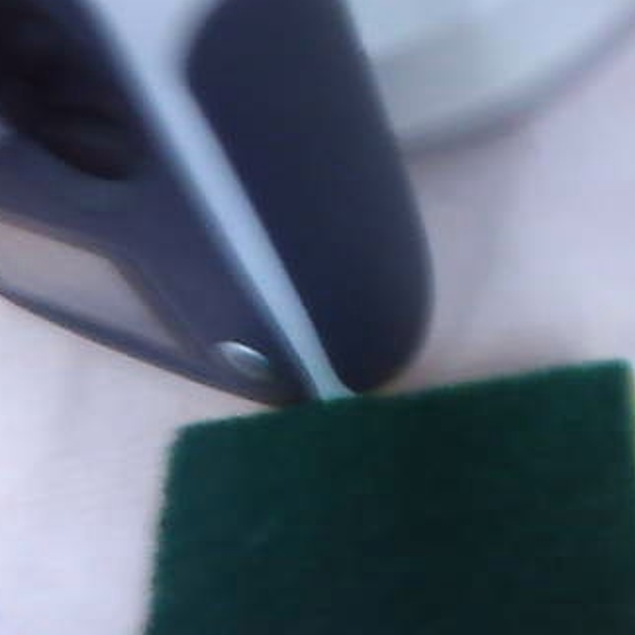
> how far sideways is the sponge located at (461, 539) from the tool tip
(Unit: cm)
right by 1.8 centimetres
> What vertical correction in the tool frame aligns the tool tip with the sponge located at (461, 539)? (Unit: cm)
down by 5.6 centimetres
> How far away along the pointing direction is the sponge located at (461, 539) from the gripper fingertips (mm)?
around 50 millimetres
